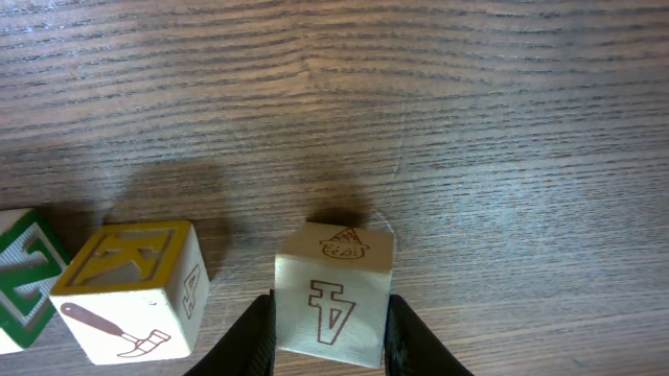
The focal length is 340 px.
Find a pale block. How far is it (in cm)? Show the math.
Position in the image: (33, 256)
Endpoints: (35, 210), (35, 339)
Size in the image = 339 - 210 = 129 px
Physical size: about 3.7 cm
Distance = focal length * physical size / size in the image = 340 * 3.7 / 129 = 9.8 cm
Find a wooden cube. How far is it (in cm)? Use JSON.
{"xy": [332, 273], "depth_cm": 8.8}
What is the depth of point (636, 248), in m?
0.138
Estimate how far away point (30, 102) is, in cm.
8.7
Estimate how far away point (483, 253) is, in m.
0.131
